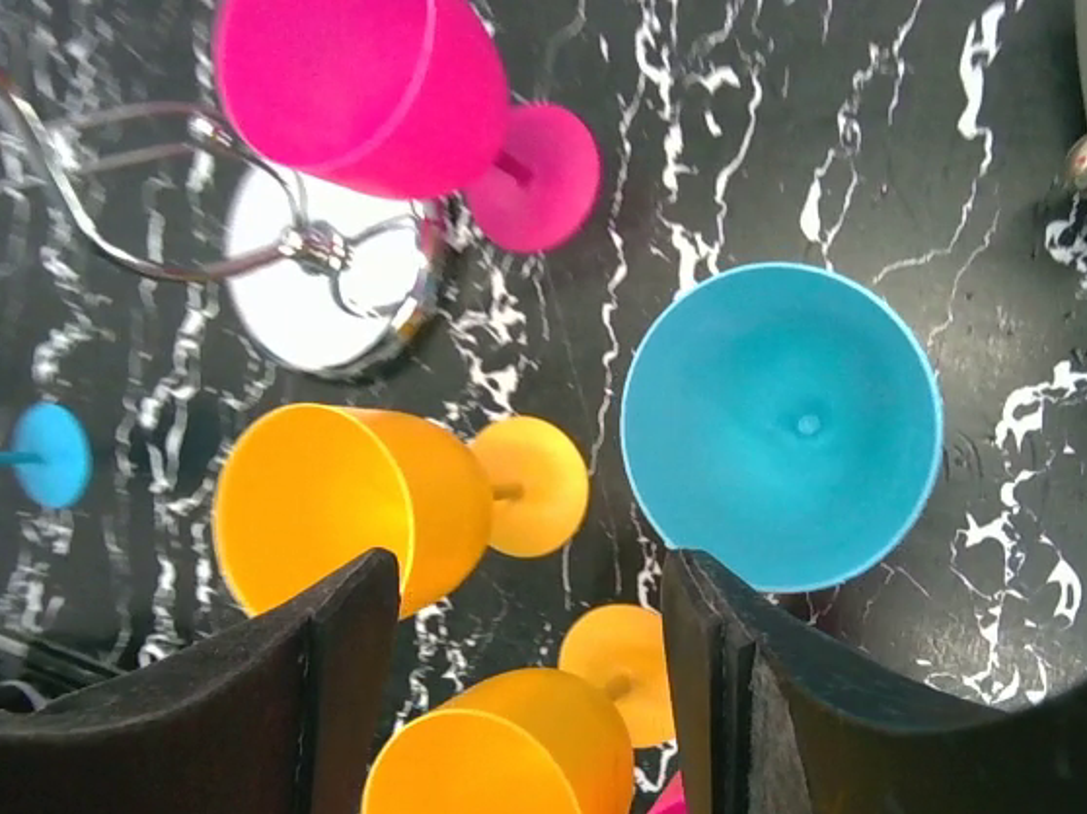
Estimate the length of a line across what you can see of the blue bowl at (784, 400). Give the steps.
Real size ≈ 8.3 cm
Opposite edges: (636, 352), (928, 495)
Size in the image = √((928 - 636)² + (495 - 352)²) = 325 px
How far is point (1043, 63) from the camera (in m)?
0.30
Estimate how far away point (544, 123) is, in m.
0.38
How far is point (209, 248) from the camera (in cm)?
47.3
